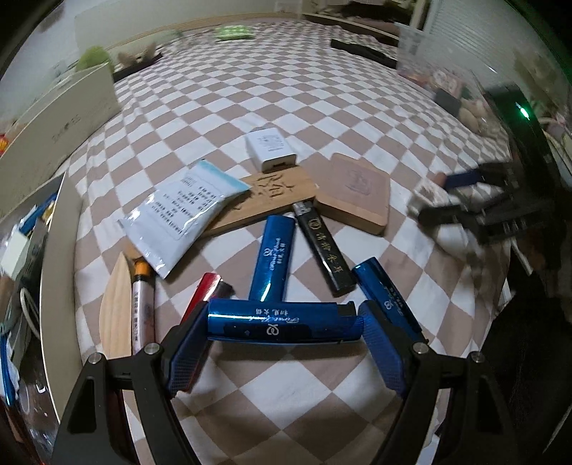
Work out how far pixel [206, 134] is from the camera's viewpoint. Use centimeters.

About 22.0 cm.

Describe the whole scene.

Black gripper fingers in the foreground hold a glossy dark blue object over a table with assorted small items on it, including a shiny packet, a small white box and several brown, blue, black and red pieces. A bin of clutter stands on the left, and another black robotic gripper reaches in from the right.

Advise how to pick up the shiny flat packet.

Pinch it gently by an edge

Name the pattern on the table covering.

A checkered pattern

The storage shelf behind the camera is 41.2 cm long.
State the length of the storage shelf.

41.2 cm

